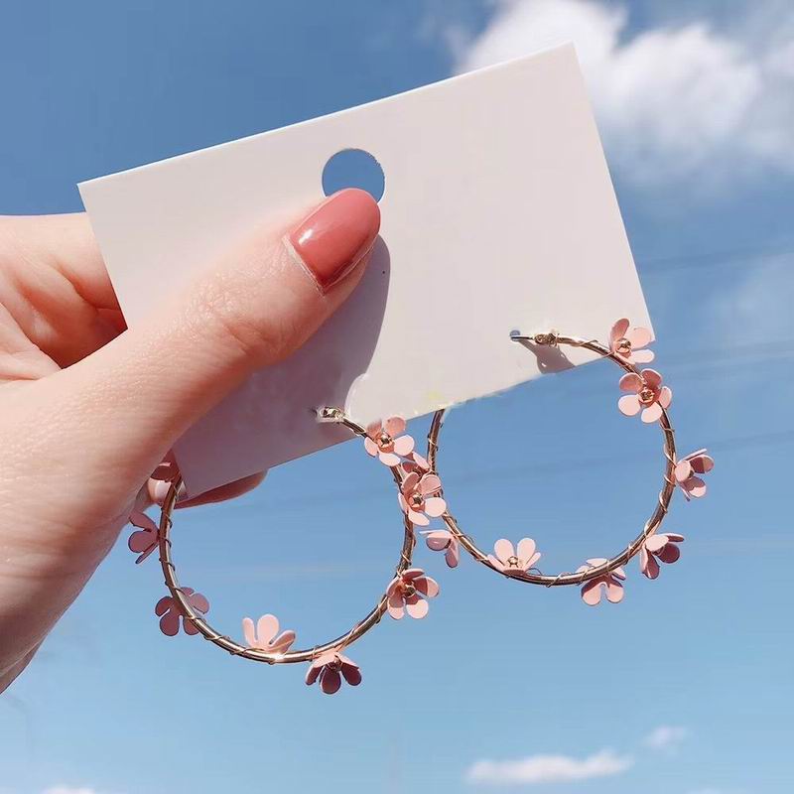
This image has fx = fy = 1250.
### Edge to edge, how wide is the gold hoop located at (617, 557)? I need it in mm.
Around 44 mm

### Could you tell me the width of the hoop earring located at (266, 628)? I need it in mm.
Around 48 mm

